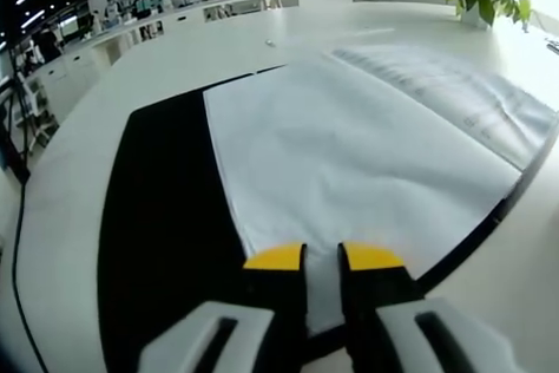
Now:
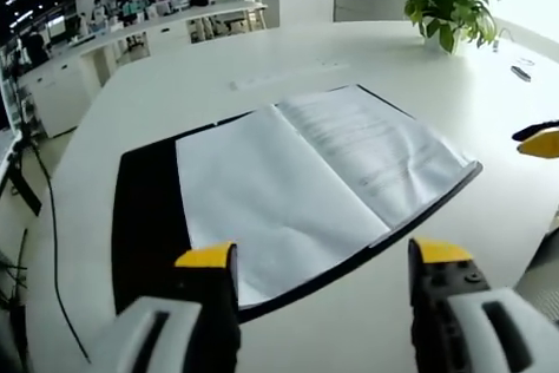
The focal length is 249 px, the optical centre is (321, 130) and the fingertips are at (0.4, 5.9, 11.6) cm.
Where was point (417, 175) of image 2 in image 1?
[516, 119]
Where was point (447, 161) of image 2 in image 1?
[538, 107]
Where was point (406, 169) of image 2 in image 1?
[503, 112]
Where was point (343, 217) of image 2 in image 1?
[463, 162]
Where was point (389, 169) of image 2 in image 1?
[488, 112]
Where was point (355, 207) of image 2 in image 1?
[472, 149]
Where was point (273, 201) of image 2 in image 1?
[360, 144]
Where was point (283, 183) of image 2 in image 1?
[368, 124]
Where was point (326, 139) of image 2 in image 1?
[405, 81]
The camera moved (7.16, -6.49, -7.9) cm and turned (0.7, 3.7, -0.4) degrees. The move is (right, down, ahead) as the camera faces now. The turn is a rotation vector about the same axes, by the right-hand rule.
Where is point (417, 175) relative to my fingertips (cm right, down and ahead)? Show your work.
Same point in image 1: (516, 119)
Lens distortion: too large to triangulate
Depth by eye: about 29.1 cm
Right of the camera: about 12.0 cm
Down from the camera: about 5.6 cm
Offset = (right, down, depth) - fingertips = (12.0, 5.6, 29.1) - (0.4, 5.9, 11.6) = (11.6, -0.3, 17.5) cm
Between the fingers? no
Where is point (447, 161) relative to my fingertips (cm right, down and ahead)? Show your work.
Same point in image 1: (538, 107)
Lens distortion: too large to triangulate
Depth by eye: about 30.6 cm
Right of the camera: about 17.2 cm
Down from the camera: about 4.1 cm
Offset = (right, down, depth) - fingertips = (17.2, 4.1, 30.6) - (0.4, 5.9, 11.6) = (16.8, -1.8, 19.0) cm
Between the fingers? no
